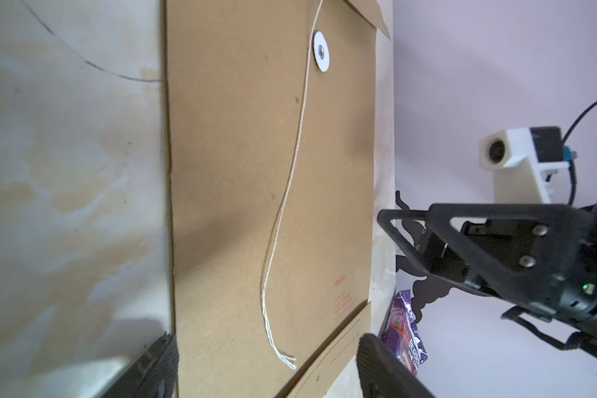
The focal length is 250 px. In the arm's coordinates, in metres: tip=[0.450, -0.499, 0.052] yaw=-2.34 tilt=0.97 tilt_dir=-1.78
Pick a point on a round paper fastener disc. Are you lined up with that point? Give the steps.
Round paper fastener disc: pixel (321, 49)
Spot straight below the gripper: (222, 331)
Gap right in the image ~ 0.082 m
Gap up in the image ~ 0.152 m
Image right, in the arm's axes = (cos(yaw), sin(yaw)) = (cos(-2.34), sin(-2.34)) = (-0.696, -0.718)
Image up, in the arm's axes = (-sin(yaw), cos(yaw)) = (0.718, -0.696)
Move = gap right * image right + gap up * image up = 0.082 * (-0.696, -0.718) + 0.152 * (0.718, -0.696) = (0.052, -0.165) m
New position = tip + move = (0.450, -0.499) + (0.052, -0.165) = (0.502, -0.664) m
Distance to move = sqrt(0.052**2 + (-0.165)**2) = 0.173 m
Lined up (within 0.02 m)? 0.173 >= 0.02, so no
